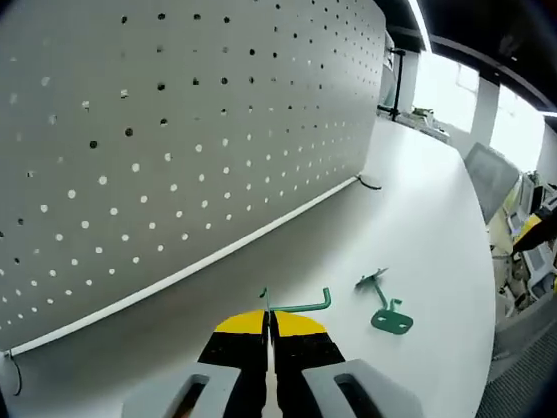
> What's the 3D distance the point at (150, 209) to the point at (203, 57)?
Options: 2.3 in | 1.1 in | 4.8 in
4.8 in
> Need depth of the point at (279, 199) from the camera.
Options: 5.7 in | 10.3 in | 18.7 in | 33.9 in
10.3 in
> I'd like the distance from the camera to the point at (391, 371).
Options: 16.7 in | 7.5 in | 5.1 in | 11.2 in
5.1 in
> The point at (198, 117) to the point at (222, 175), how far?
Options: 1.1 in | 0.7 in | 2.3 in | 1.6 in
2.3 in
